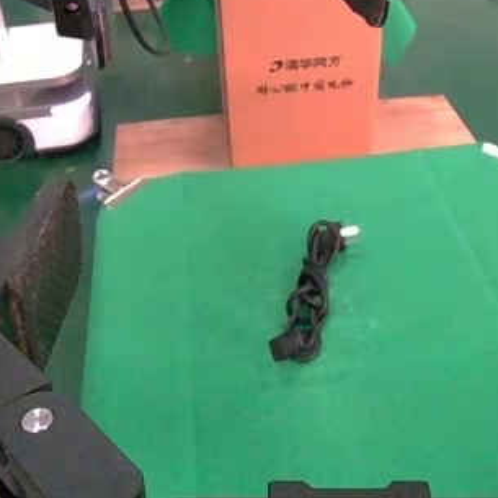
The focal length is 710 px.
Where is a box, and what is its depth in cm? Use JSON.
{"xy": [297, 44], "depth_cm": 169.8}
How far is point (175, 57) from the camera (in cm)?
264.6
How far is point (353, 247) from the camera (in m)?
0.832
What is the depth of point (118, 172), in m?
2.032
